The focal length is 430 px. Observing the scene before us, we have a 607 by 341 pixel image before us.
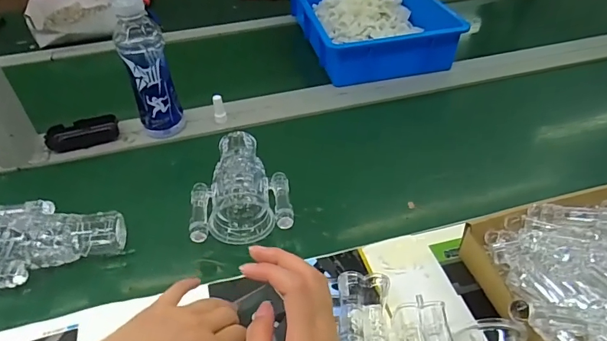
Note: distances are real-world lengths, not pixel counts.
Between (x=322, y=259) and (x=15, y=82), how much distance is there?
78.2 centimetres

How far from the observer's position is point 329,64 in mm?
808

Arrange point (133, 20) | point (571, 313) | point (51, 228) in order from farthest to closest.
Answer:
point (133, 20)
point (51, 228)
point (571, 313)

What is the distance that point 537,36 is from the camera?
1386 millimetres

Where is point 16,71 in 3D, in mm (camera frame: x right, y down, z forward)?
(-594, -206, 901)

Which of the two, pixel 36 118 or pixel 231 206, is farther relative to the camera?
pixel 36 118

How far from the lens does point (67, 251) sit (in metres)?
0.524

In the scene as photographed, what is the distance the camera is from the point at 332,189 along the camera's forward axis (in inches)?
26.84

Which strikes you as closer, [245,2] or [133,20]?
[133,20]

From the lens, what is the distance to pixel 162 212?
31.45 inches

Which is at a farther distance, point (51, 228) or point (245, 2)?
point (245, 2)

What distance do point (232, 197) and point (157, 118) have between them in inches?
9.21

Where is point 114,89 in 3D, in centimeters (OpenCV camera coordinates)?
(-46.5, -19.9, 107.1)

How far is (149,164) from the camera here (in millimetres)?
766

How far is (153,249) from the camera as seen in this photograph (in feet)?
2.629

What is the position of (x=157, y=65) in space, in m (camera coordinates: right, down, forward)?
(-0.218, -0.157, 0.651)

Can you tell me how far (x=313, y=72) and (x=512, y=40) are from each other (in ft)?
2.676

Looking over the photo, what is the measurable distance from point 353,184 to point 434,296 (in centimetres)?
25.1

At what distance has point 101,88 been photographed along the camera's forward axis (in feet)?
3.449

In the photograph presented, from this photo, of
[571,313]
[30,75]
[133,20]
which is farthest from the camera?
[30,75]

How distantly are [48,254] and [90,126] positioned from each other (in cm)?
28.3

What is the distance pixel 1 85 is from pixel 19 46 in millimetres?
484

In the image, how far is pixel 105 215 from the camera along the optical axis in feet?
1.744
